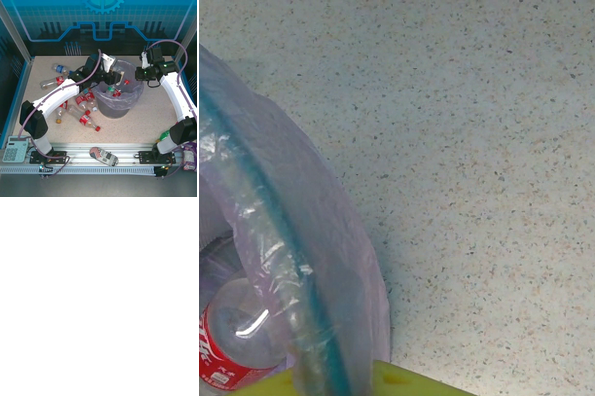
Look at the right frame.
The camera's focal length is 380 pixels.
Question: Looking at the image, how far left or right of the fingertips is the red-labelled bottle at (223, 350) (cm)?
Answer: It comes to 7.1 cm left.

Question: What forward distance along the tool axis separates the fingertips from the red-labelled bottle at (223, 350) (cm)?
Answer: Approximately 10.1 cm.

